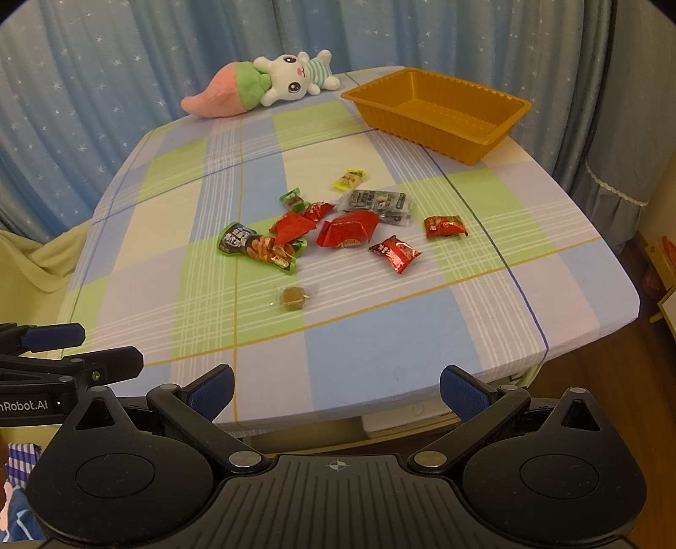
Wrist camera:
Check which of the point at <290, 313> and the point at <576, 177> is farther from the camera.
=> the point at <576, 177>
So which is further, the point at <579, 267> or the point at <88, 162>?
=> the point at <88, 162>
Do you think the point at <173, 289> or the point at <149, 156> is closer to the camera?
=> the point at <173, 289>
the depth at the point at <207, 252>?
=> ~38.4 cm
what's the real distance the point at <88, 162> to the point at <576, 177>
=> ~199.1 cm
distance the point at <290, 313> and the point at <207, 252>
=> ~15.8 cm
